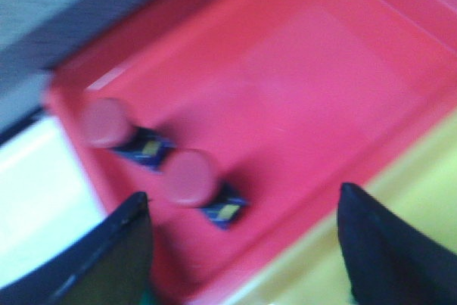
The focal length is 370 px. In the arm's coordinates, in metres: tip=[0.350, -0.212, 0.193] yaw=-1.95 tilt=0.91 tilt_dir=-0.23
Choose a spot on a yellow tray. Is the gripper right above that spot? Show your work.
Yellow tray: at (433, 187)
Where the gripper would land: (295, 284)
Error right in the picture ≈ 0.104 m
Error up in the picture ≈ 0.061 m
Picture right, in the arm's axes = (cos(yaw), sin(yaw)) = (cos(-1.95), sin(-1.95)) = (-0.370, -0.929)
Picture up, in the arm's axes = (-sin(yaw), cos(yaw)) = (0.929, -0.370)
Move = error right × picture right + error up × picture up = 0.104 × (-0.370, -0.929) + 0.061 × (0.929, -0.370) = (0.018, -0.119) m
Target = tip + move = (0.350, -0.212) + (0.018, -0.119) = (0.368, -0.331) m
Length of the move = √(0.018² + (-0.119)²) = 0.120 m
Lined up (within 0.02 m)? 0.120 ≥ 0.02, so no
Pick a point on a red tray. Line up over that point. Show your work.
Red tray: at (300, 62)
Where the gripper would land: (295, 284)
Error right in the picture ≈ 0.020 m
Error up in the picture ≈ 0.184 m
Picture right, in the arm's axes = (cos(yaw), sin(yaw)) = (cos(-1.95), sin(-1.95)) = (-0.370, -0.929)
Picture up, in the arm's axes = (-sin(yaw), cos(yaw)) = (0.929, -0.370)
Move = error right × picture right + error up × picture up = 0.020 × (-0.370, -0.929) + 0.184 × (0.929, -0.370) = (0.164, -0.087) m
Target = tip + move = (0.350, -0.212) + (0.164, -0.087) = (0.514, -0.299) m
Length of the move = √(0.164² + (-0.087)²) = 0.186 m
Lined up before moving (within 0.02 m)? 0.186 ≥ 0.02, so no
